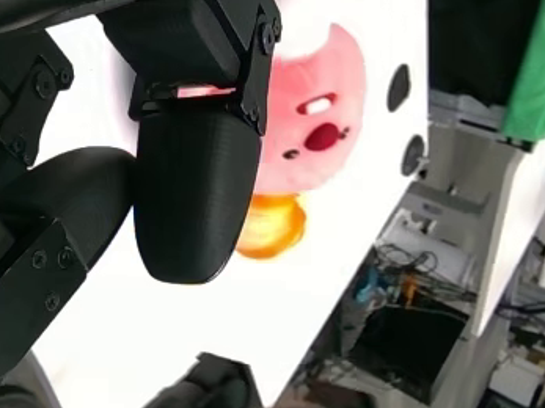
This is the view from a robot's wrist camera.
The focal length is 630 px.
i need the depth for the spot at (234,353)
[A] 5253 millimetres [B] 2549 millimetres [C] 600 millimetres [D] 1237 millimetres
[C]
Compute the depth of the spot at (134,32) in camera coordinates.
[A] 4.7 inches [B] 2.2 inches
[A]
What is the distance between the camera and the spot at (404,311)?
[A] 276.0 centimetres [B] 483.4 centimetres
[A]
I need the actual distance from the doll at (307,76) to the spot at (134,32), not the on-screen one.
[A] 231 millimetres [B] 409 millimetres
[A]
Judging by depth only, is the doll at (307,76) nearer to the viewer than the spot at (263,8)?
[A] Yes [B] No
[B]
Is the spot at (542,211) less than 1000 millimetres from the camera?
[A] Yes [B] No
[B]
